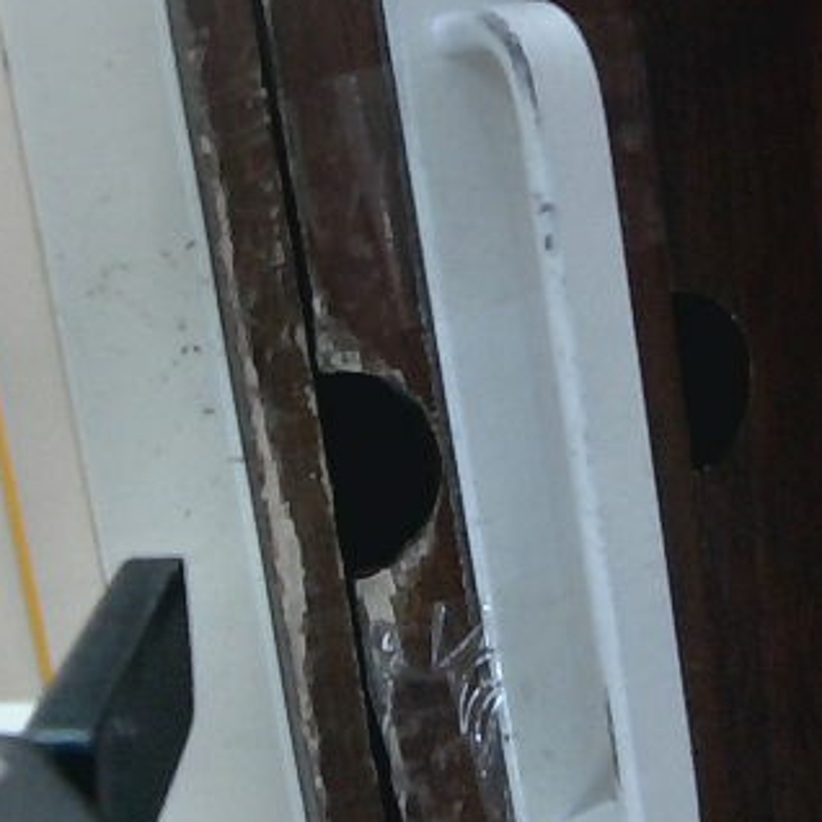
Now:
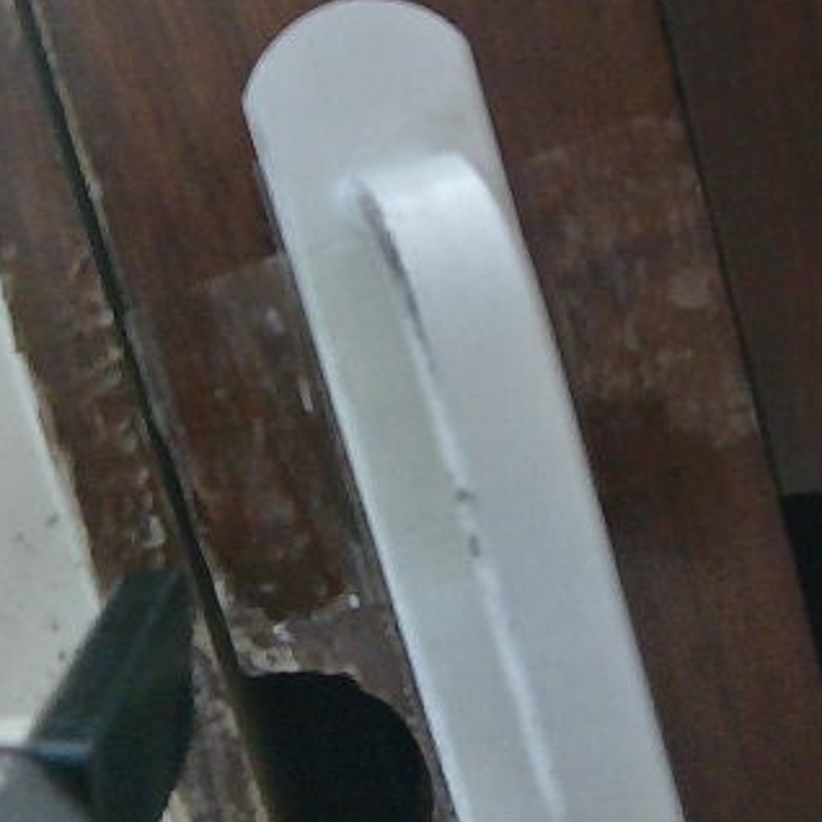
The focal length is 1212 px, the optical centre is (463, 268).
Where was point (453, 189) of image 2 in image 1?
[547, 16]
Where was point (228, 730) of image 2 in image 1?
[311, 409]
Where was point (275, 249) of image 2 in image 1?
[382, 61]
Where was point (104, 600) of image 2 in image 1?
[234, 302]
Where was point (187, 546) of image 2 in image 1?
[297, 268]
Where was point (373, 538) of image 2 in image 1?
[425, 277]
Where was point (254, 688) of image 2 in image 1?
[329, 382]
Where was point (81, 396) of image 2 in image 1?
[239, 145]
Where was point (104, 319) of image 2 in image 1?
[261, 92]
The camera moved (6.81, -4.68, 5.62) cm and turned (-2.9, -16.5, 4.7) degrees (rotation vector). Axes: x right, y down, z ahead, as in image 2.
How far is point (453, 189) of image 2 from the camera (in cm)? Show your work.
Same point in image 1: (547, 16)
Lens distortion: small
Without the rotation = (547, 16) rotated by (2.9, 16.5, -4.7) degrees = (892, -89)
Shift in x = 892 - 453 = 439 px
Pixels from centre = 892 - 463 = 429 px
Depth = (focal length * move right - pixels from centre * move ahead) / shift = (1212 * 6.81 - 429 * 5.62) / 439 = (8253.72 - 2410.98) / 439 = 5842.74 / 439 = 13.3 cm
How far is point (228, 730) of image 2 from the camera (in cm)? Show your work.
Same point in image 1: (311, 409)
Lens distortion: small
Without the rotation = (311, 409) rotated by (2.9, 16.5, -4.7) degrees = (672, 345)
Shift in x = 672 - 228 = 444 px
Pixels from centre = 672 - 463 = 209 px
Depth = (focal length * move right - pixels from centre * move ahead) / shift = (1212 * 6.81 - 209 * 5.62) / 444 = (8253.72 - 1174.58) / 444 = 7079.14 / 444 = 15.9 cm
